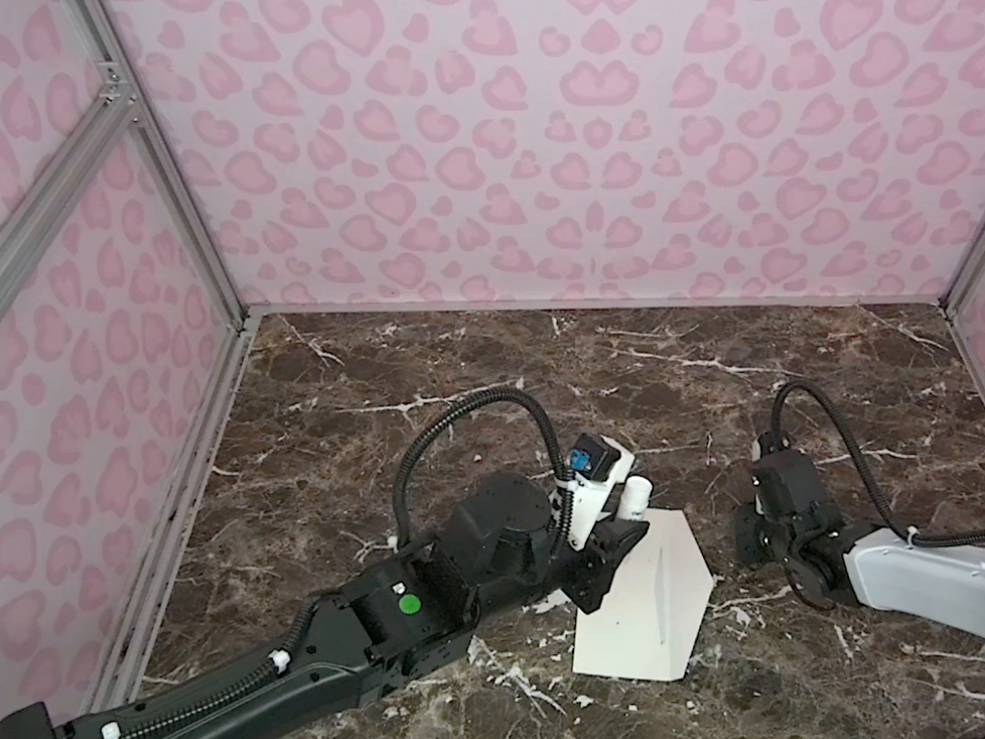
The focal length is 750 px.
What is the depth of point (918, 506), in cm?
99.5
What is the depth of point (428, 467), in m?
1.04
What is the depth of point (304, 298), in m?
1.27
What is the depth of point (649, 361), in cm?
115.9
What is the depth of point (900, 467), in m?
1.03
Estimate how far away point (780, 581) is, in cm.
92.9
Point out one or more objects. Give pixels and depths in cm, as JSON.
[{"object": "cream white envelope", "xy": [647, 621], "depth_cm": 89.5}, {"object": "white glue stick", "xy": [638, 494], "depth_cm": 69.0}]
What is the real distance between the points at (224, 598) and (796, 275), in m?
0.96
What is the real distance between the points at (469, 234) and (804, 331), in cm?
54.9
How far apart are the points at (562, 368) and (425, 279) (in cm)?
27.8
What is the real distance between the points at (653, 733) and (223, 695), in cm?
51.5
